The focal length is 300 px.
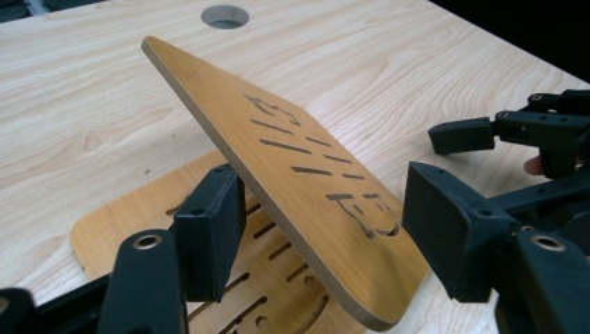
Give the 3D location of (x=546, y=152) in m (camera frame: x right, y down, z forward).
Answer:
(0.158, -0.009, 0.188)

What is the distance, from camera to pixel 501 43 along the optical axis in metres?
0.349

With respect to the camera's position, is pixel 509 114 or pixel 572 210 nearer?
pixel 572 210

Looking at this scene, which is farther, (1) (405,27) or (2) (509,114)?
(1) (405,27)

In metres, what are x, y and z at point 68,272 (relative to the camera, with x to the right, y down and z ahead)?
(-0.117, 0.054, 0.155)

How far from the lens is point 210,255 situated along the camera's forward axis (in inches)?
2.82

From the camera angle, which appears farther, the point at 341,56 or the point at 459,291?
the point at 341,56

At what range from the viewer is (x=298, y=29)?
315mm

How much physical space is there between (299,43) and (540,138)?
0.215m

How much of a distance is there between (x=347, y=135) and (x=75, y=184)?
0.185 m

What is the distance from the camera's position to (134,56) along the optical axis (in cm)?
26.0

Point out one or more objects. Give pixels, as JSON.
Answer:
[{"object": "tilted bamboo board", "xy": [292, 167]}]

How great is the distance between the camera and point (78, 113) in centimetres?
21.7

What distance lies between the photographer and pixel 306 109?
0.806 feet

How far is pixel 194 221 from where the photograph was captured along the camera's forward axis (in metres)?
0.069

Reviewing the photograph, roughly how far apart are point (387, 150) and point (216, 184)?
174 mm

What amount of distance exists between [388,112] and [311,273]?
0.517 feet

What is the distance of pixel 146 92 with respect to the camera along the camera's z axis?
0.778 feet
